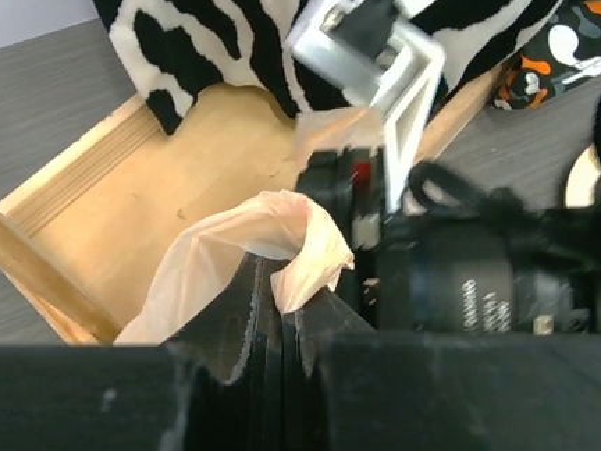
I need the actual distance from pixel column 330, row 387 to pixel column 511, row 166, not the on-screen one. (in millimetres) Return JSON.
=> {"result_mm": 532}
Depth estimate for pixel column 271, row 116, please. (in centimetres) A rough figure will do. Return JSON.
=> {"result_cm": 53}
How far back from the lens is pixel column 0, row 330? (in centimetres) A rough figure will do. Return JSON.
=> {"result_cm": 45}
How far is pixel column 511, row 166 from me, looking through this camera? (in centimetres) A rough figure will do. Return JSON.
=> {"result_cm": 52}
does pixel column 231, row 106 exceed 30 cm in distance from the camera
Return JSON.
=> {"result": true}
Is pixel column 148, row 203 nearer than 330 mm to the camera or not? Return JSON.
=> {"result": false}
